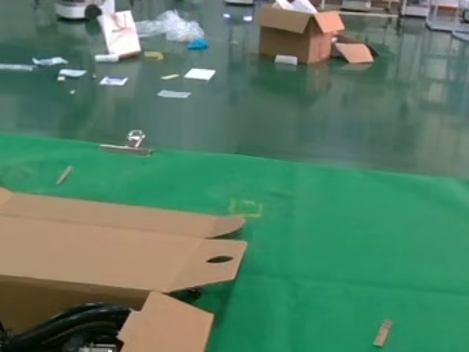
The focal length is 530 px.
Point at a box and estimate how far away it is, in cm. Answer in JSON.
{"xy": [300, 34], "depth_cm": 406.8}
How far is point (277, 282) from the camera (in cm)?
50.7
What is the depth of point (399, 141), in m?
2.991
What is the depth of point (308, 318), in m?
0.462
